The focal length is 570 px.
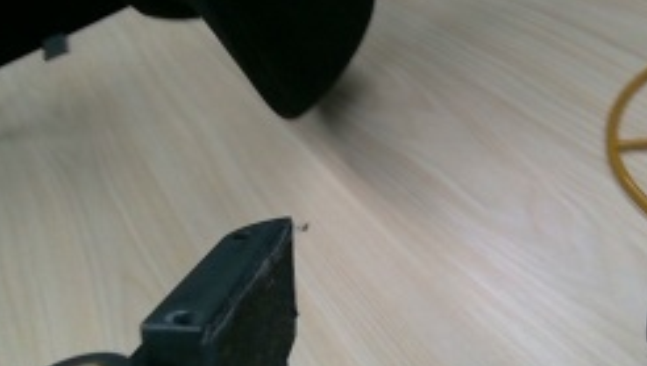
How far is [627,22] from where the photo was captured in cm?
33.1

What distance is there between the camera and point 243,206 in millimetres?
323

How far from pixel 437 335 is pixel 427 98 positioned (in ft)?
0.533

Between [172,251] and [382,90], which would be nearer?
[172,251]

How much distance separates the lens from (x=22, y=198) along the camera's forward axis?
396 mm

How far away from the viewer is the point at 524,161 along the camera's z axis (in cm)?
27.7

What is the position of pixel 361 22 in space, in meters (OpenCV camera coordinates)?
(0.022, -0.086, 0.312)

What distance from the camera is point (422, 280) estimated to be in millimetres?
247

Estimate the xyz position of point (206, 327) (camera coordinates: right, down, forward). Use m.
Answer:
(-0.013, 0.017, 0.069)

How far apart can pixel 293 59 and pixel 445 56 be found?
0.122 metres

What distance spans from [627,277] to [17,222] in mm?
347

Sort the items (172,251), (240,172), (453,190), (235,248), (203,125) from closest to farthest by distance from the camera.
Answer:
(235,248) → (453,190) → (172,251) → (240,172) → (203,125)

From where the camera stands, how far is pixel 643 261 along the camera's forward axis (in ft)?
0.702

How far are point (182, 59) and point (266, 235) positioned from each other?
0.413 metres

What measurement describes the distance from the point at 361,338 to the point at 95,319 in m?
0.139

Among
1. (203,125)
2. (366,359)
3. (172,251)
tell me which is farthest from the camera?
(203,125)

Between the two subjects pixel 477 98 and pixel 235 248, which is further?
pixel 477 98

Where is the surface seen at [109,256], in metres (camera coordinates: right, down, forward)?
(-0.113, 0.040, 0.328)

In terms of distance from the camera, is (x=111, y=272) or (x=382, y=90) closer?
(x=111, y=272)

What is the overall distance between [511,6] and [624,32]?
0.281 ft

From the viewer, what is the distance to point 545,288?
222 mm

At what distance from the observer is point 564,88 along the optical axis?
307mm

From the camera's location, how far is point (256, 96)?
40.6 cm
